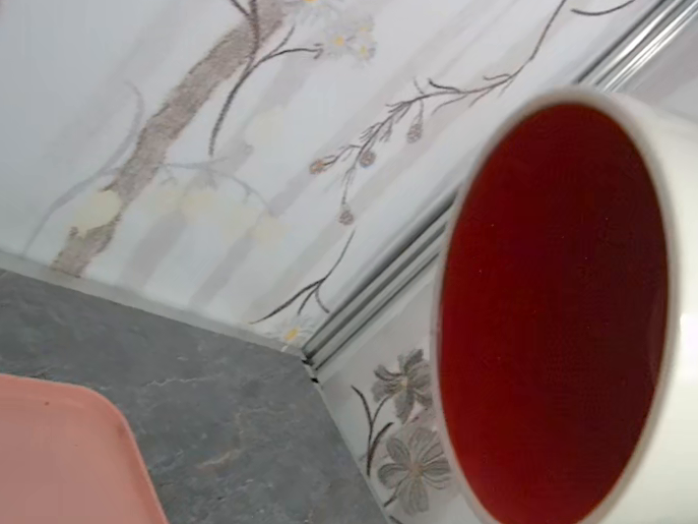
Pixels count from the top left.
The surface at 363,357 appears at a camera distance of 95.1 cm.
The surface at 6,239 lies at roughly 63.2 cm from the camera.
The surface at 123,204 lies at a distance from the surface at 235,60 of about 16.3 cm.
